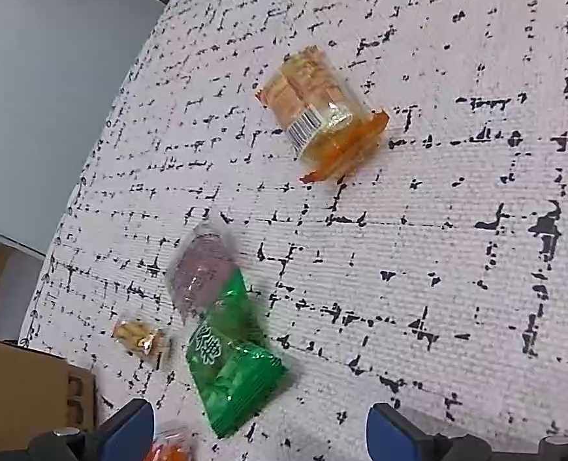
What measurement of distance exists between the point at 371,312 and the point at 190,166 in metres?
0.209

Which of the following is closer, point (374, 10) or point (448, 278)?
point (448, 278)

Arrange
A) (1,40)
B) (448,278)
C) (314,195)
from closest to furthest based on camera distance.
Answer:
1. (448,278)
2. (314,195)
3. (1,40)

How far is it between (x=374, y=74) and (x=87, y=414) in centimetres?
28.7

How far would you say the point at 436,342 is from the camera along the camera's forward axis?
159 millimetres

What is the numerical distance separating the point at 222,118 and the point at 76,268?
206 millimetres

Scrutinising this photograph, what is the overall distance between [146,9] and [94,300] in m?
1.402

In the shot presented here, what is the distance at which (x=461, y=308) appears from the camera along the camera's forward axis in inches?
6.20

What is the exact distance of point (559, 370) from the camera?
0.408 ft

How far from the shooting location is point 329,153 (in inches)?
8.61

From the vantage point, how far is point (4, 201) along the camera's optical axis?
1.254m

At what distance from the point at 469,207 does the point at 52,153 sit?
141.4cm

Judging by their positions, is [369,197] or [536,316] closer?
[536,316]

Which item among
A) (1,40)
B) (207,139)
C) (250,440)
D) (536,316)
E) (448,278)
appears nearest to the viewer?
(536,316)

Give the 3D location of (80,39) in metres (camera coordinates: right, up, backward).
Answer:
(-0.620, 0.617, -1.350)

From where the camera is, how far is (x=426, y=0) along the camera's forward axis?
24.3 cm

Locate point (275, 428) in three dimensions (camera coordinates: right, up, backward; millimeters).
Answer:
(-3, -83, -192)

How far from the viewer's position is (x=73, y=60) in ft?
4.410

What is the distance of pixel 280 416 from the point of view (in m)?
0.194

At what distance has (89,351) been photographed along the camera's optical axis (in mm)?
353

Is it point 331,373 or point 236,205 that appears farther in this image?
point 236,205

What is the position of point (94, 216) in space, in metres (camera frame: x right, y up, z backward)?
(-0.182, 0.016, -0.445)

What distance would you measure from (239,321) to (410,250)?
8.3cm
